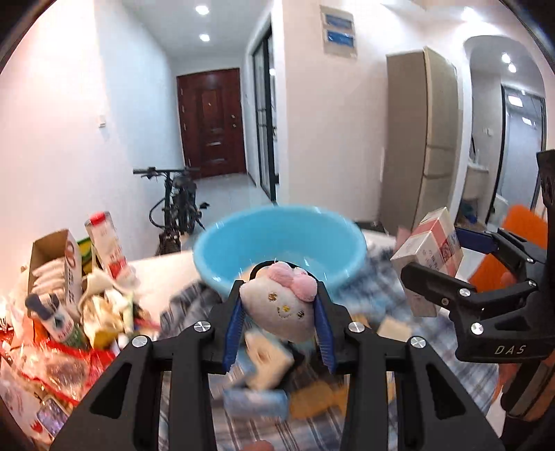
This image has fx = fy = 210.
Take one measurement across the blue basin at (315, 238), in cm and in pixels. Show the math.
True size ≈ 28.8 cm
Edge pixels: (193, 254), (366, 246)
Apparent size = √((366 − 193)² + (254 − 246)²) = 173 px
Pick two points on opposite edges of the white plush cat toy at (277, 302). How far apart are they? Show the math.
True size ≈ 3.9 cm
Edge pixels: (275, 335), (280, 261)
Apparent size = √((280 − 275)² + (335 − 261)²) = 74 px
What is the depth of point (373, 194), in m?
1.892
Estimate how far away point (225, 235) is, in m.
0.442
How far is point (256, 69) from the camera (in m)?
2.327
